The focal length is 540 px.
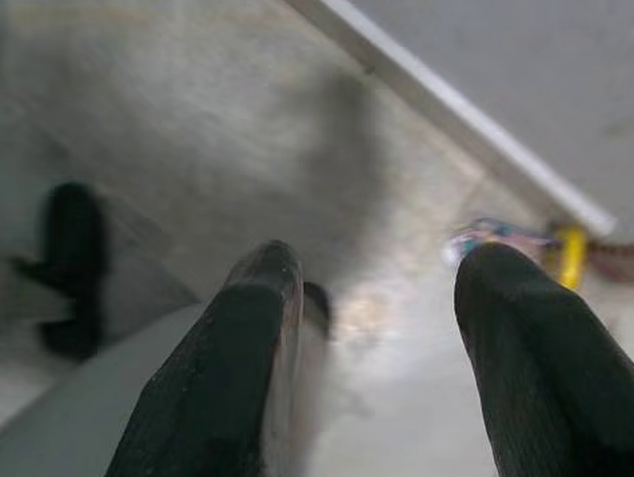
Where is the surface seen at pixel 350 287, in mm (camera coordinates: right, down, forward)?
(39, 58, 628)

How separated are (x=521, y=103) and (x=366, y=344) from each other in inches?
12.60

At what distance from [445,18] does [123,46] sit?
1.291ft

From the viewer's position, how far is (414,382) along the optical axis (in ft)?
2.06

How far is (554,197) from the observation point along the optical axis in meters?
0.54

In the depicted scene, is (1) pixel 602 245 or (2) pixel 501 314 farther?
(1) pixel 602 245

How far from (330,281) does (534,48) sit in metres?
0.35

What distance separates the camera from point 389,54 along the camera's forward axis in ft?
1.74

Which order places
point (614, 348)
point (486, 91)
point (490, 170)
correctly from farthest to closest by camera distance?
point (490, 170)
point (486, 91)
point (614, 348)

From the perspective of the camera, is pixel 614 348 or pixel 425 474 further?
pixel 425 474

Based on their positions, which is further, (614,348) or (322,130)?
(322,130)

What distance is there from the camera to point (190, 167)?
631 millimetres

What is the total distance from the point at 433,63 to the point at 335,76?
0.479 ft

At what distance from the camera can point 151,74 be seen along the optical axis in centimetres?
63.0

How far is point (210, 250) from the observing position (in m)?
0.63

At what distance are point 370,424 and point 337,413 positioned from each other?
4.1 cm

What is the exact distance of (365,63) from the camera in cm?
59.8

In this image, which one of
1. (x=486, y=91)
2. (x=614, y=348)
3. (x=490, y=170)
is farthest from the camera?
(x=490, y=170)

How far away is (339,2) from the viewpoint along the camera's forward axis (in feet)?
1.72

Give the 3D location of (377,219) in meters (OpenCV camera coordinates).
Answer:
(0.069, -0.021, 0.623)

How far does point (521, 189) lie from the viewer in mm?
585

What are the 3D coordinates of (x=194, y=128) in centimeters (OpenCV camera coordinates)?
(-14.2, -12.6, 63.0)

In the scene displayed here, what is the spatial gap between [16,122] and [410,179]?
46.4cm
